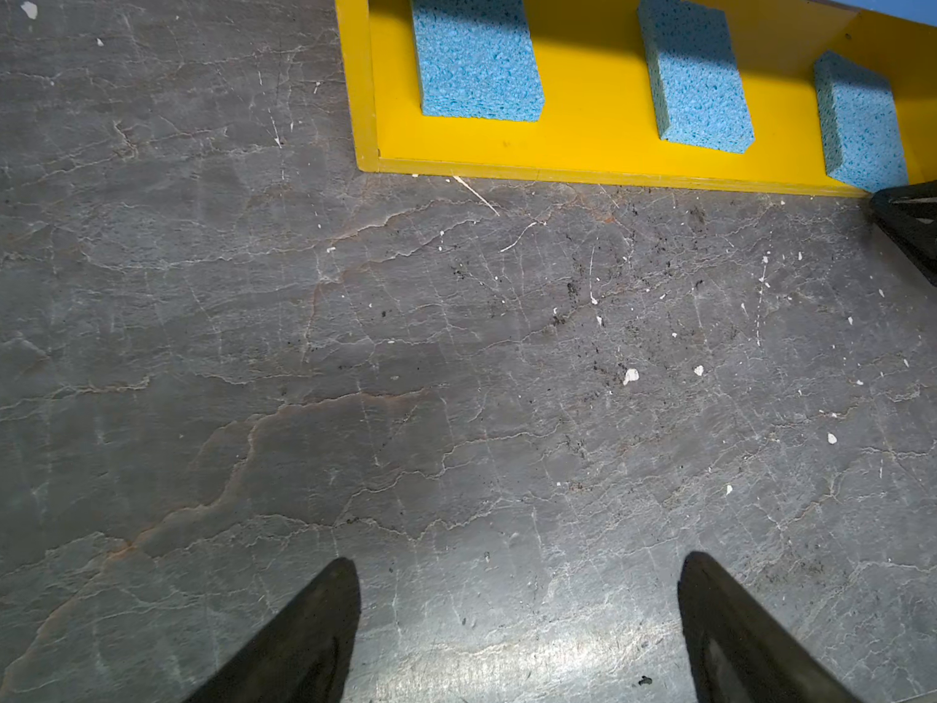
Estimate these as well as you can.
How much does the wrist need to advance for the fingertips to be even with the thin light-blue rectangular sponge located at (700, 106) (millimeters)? about 283 mm
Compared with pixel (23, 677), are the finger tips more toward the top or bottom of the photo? top
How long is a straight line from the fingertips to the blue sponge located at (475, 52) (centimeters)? about 27.7 cm
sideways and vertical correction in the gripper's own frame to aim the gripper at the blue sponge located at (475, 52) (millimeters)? left: 28 mm, then up: 128 mm
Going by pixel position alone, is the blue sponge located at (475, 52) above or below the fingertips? above
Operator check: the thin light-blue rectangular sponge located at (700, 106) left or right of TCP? right
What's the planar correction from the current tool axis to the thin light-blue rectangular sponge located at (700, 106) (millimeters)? right: 132 mm, then up: 103 mm
